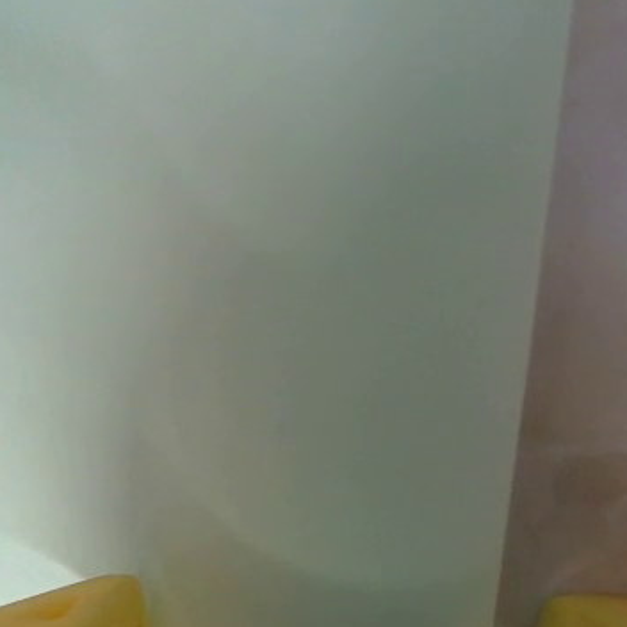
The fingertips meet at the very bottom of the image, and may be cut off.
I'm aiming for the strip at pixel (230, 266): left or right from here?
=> left
